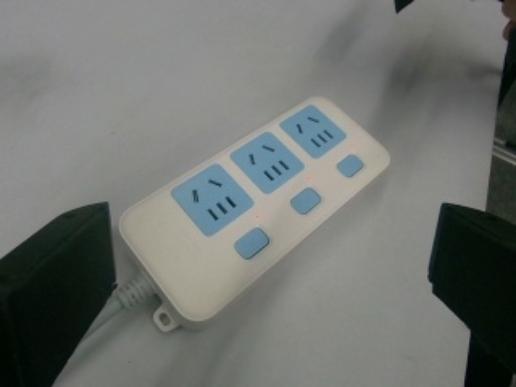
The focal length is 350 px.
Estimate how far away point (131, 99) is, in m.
0.256
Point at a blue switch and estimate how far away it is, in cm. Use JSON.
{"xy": [253, 242], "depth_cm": 18.3}
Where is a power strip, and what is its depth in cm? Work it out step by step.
Pixel: (218, 226)
Endpoints: (208, 162), (284, 253)
Span in the image = √((284 - 208)² + (253 - 162)²) = 119 px
Actual span ≈ 6.8 cm
Depth = focal length × actual span / span in the image = 350 × 6.8 / 119 = 20.0 cm
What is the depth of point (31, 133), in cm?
23.0
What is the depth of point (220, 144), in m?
0.247
